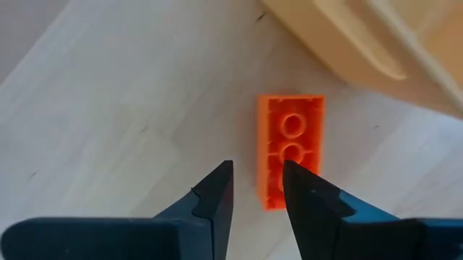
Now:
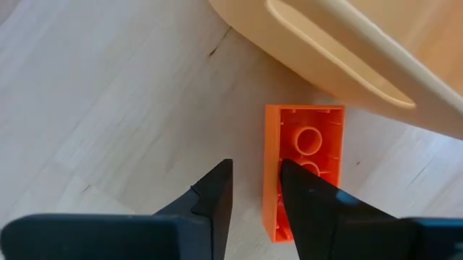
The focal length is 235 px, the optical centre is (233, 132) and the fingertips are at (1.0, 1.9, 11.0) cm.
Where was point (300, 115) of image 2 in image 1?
[286, 104]
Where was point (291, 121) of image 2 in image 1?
[279, 109]
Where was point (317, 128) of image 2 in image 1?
[301, 115]
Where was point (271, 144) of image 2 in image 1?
[261, 129]
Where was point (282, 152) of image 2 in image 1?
[270, 136]
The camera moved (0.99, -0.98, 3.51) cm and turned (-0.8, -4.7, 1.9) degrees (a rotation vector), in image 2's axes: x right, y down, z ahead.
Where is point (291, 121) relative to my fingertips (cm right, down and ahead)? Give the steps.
Same point in image 1: (279, 109)
Lens distortion: small, but the parallax is too slight for a reliable depth
Depth ~ 10.3 cm
Right of the camera = (x - centre x) * depth / focal length = (291 - 233) * 10.3 / 235 = 2.5 cm
Down from the camera = (y - centre y) * depth / focal length = (121 - 132) * 10.3 / 235 = -0.5 cm
Offset = (right, down, depth) - fingertips = (2.5, -0.5, 10.3) - (1.0, 1.9, 11.0) = (1.5, -2.4, -0.7) cm
Would closing now pinch that exact spot? no
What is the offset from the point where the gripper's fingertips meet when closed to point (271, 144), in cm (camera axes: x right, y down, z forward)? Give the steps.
Same point in image 1: (261, 129)
Lens distortion: small
With the camera's turn undone = (261, 129) rotated by (0.8, 4.7, -1.9) degrees = (281, 124)
Disparity in y = 124 - 144 = -20 px
Pixels from centre = 124 - 132 = -8 px
Depth = (focal length * move down - pixels from centre * move ahead) / disparity = (235 * (-0.98) - (-8) * 3.51) / (-20) = (-230.3 - (-28.08)) / (-20) = -202.22 / (-20) = 10.1 cm
Right of the camera = (x - centre x) * depth / focal length = (271 - 233) * 10.1 / 235 = 1.6 cm
Down from the camera = (y - centre y) * depth / focal length = (144 - 132) * 10.1 / 235 = 0.5 cm
Offset = (right, down, depth) - fingertips = (1.6, 0.5, 10.1) - (1.0, 1.9, 11.0) = (0.6, -1.4, -0.9) cm
Would closing now pinch that exact spot? maybe
